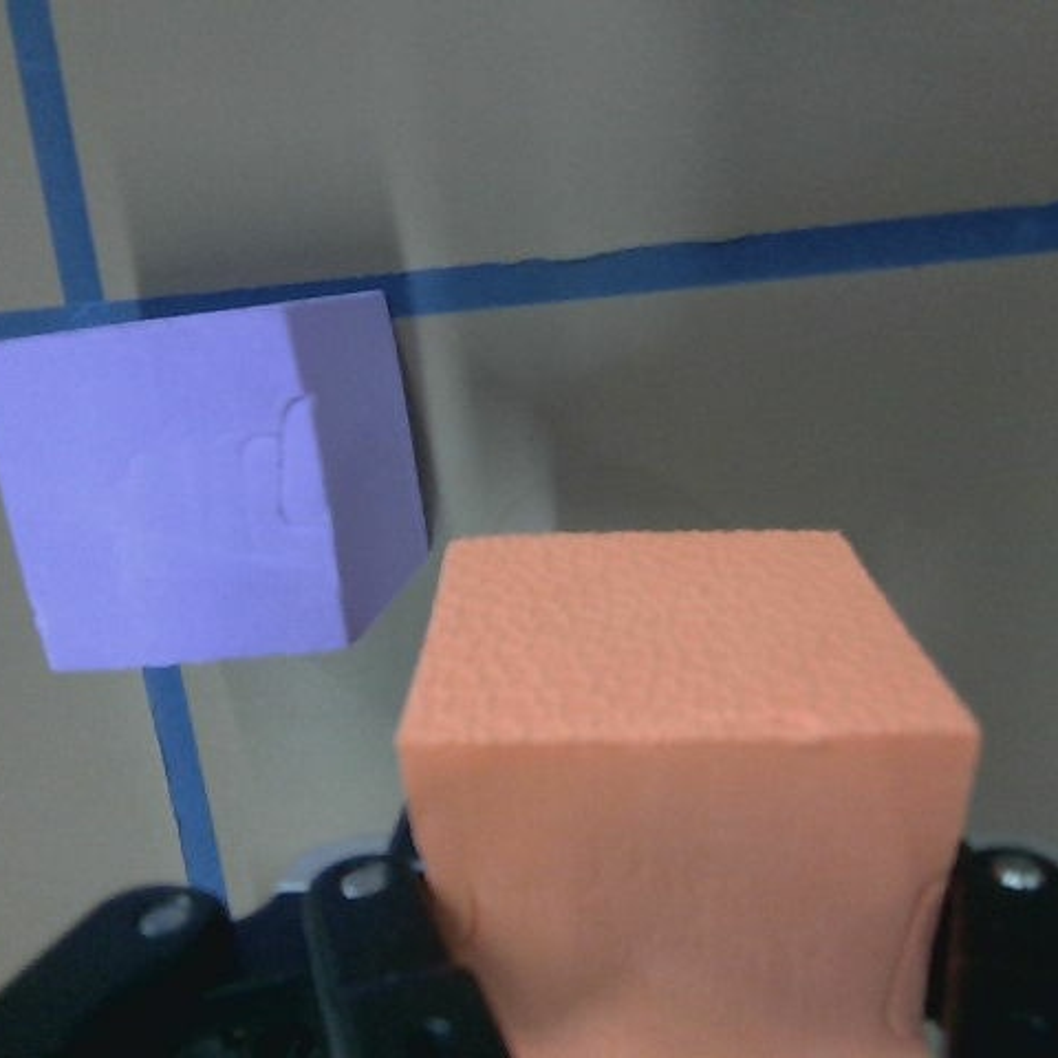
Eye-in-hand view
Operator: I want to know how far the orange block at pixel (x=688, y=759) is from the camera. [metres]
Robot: 0.107 metres
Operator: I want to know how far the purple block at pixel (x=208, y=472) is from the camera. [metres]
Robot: 0.177 metres
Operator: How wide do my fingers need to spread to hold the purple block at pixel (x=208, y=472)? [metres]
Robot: 0.078 metres
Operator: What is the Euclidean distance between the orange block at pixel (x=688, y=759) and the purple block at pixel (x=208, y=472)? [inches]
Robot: 4.2 inches
